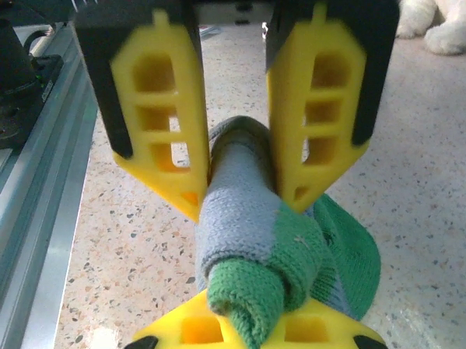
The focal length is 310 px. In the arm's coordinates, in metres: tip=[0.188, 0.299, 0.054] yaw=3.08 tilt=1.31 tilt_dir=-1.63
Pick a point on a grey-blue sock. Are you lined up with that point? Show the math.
Grey-blue sock: pixel (233, 225)
Going straight down, the gripper lands at: (254, 302)
Offset right in the picture: about -0.005 m
Offset up in the picture: about 0.003 m
Picture right, in the arm's axes = (cos(yaw), sin(yaw)) = (cos(3.08), sin(3.08)) = (-0.998, 0.062)
Picture up, in the arm's axes = (-sin(yaw), cos(yaw)) = (-0.062, -0.998)
Move = offset right * picture right + offset up * picture up = -0.005 * (-0.998, 0.062) + 0.003 * (-0.062, -0.998) = (0.005, -0.003) m
New position = tip + move = (0.188, 0.299) + (0.005, -0.003) = (0.193, 0.296) m
Length of the move = sqrt(0.005^2 + (-0.003)^2) = 0.006 m
Lined up (within 0.02 m)? 0.006 < 0.02, so yes
